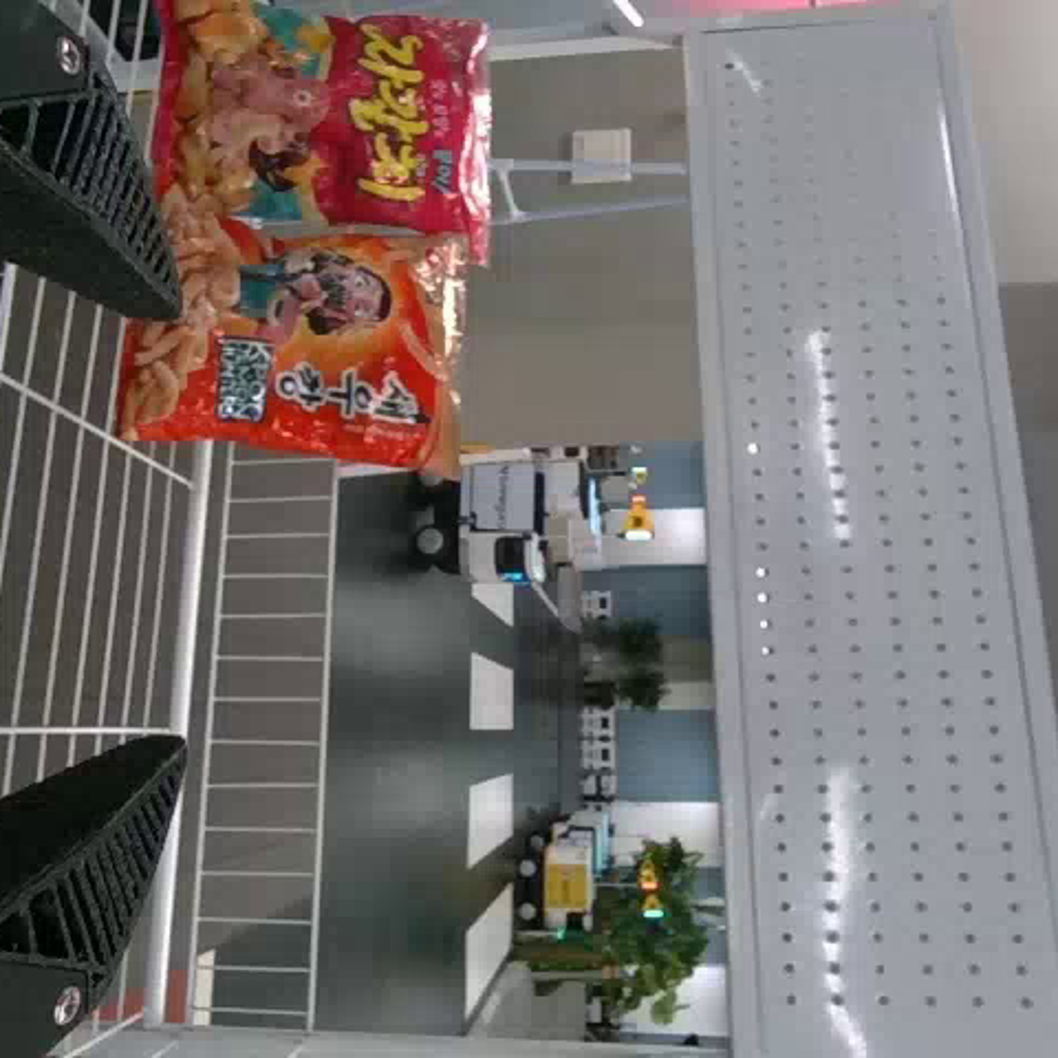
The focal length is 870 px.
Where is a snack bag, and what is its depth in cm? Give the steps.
Pixel: (316, 120)
Endpoints: (160, 111), (487, 142)
Size in pixels = √((487 - 160)² + (142 - 111)²) = 328 px
Actual size ≈ 21.9 cm
Depth = focal length × actual size / size in pixels = 870 × 21.9 / 328 = 58.1 cm
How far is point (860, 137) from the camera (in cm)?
59.8
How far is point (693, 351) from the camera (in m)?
1.835
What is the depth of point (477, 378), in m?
1.989
